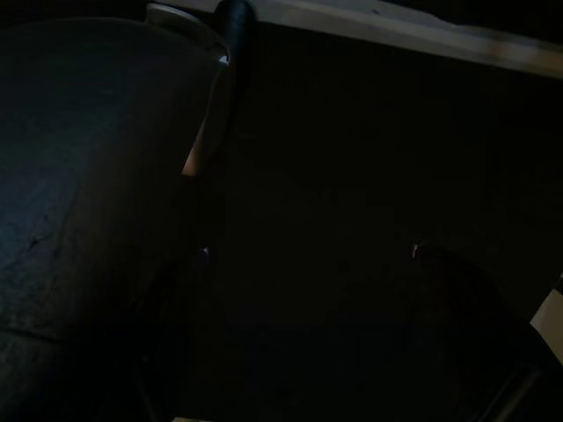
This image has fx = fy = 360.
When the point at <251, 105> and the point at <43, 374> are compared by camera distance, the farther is the point at <251, 105>.
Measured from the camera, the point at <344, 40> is 48.3 centimetres away.
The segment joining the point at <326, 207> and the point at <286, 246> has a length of 9.3 centimetres.
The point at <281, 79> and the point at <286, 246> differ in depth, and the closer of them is the point at <281, 79>.
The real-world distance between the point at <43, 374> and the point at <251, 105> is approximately 47.7 centimetres.
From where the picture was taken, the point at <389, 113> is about 51.5 centimetres away.
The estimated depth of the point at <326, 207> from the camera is 56.8 centimetres.
